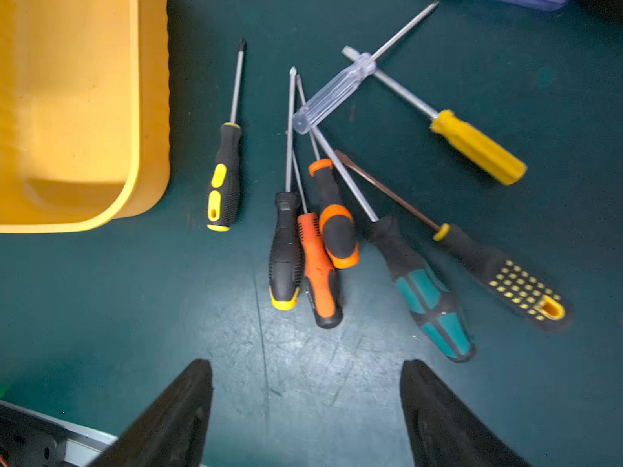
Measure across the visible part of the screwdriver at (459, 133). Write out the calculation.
Real size ≈ 13.0 cm
Endpoints: (375, 70), (519, 178)
Size in pixels = √((519 − 375)² + (178 − 70)²) = 180 px
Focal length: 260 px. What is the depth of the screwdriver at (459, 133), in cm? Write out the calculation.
Depth = focal length × real size ÷ size in pixels = 260 × 13.0 ÷ 180 = 18.8 cm
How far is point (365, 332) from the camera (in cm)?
21.8
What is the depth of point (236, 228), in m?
0.238
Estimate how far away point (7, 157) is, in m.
0.265
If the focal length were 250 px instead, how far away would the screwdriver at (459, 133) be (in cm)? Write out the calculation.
Depth = focal length × real size ÷ size in pixels = 250 × 13.0 ÷ 180 = 18.1 cm
